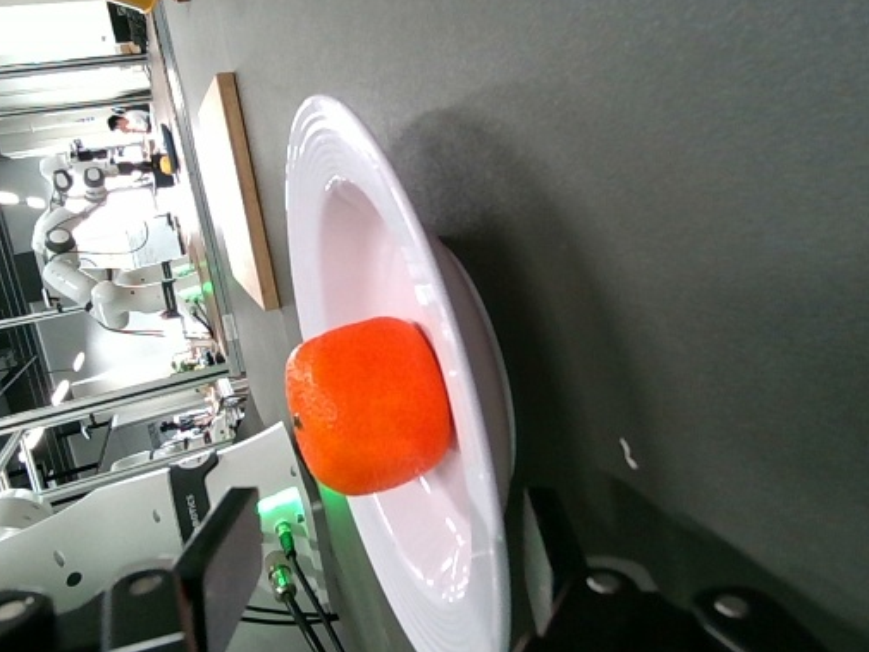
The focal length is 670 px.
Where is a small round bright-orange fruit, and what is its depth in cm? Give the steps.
Location: (363, 382)
Edge pixels: (347, 325), (390, 488)
Apparent span = √((390 - 347)² + (488 - 325)²) = 169 px
Actual span ≈ 6.3 cm
Depth = focal length × actual span / apparent span = 670 × 6.3 / 169 = 25.0 cm
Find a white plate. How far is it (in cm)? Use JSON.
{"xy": [367, 262], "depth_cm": 28.6}
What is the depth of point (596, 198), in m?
0.148
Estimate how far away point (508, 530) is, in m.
0.213
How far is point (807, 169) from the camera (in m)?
0.099
